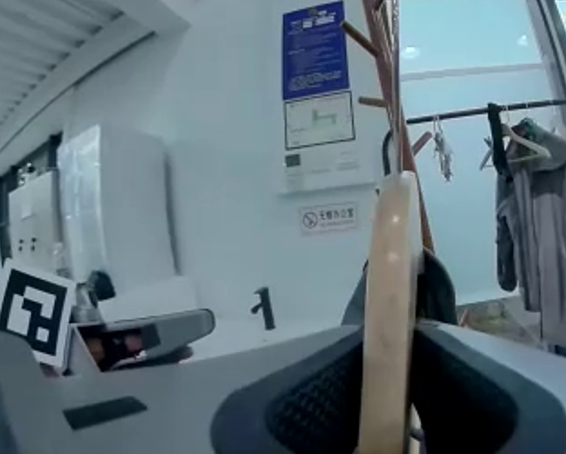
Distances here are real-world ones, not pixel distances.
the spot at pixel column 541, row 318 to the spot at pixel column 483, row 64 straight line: 131 cm
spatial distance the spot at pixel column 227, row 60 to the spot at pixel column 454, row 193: 128 cm
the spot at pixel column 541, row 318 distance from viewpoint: 72 cm
